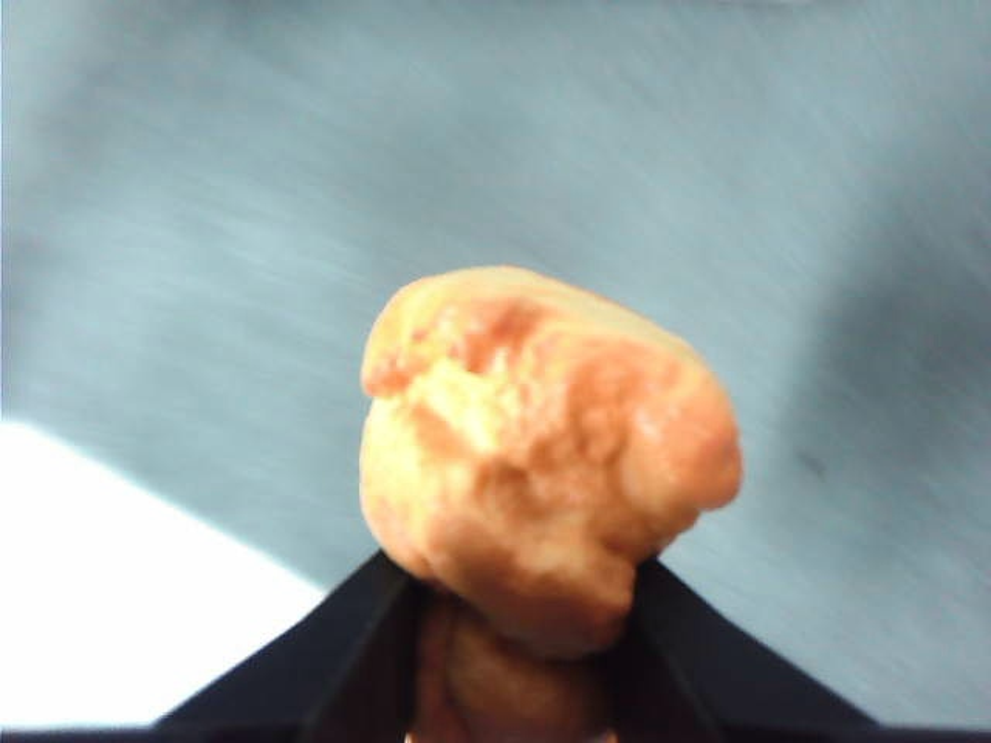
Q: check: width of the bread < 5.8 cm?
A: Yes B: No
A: A
